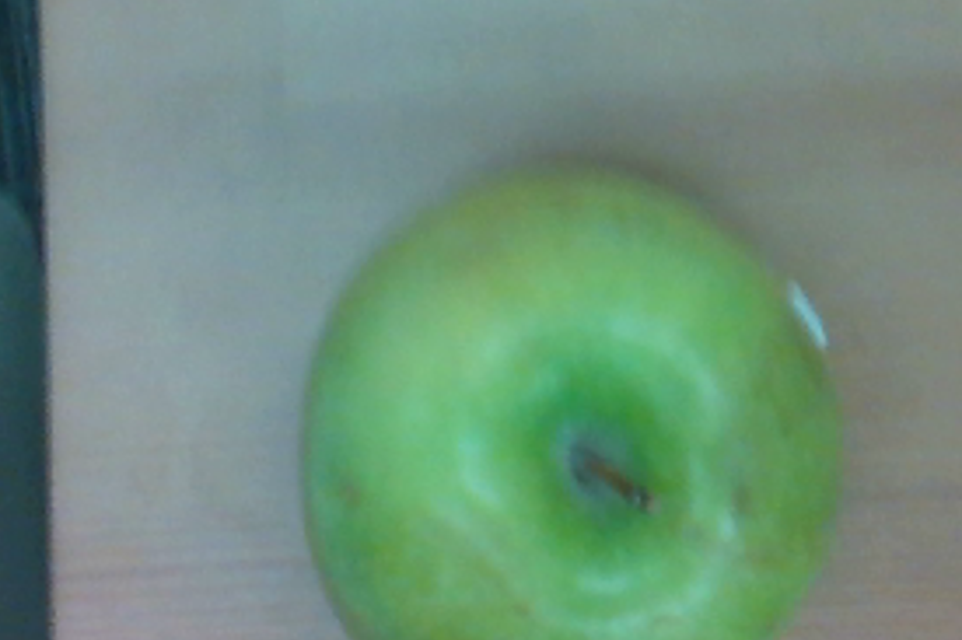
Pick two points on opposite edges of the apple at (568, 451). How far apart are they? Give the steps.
True size ≈ 6.7 cm
Edges: (302, 451), (837, 451)
Size in the image = 837 − 302 = 535 px
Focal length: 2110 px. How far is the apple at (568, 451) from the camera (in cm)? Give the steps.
Depth = focal length × true size / size in the image = 2110 × 6.7 / 535 = 26.4 cm
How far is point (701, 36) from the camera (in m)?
0.317
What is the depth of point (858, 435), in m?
0.309
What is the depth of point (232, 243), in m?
0.317
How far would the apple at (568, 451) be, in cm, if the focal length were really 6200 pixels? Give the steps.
Depth = focal length × true size / size in the image = 6200 × 6.7 / 535 = 77.6 cm
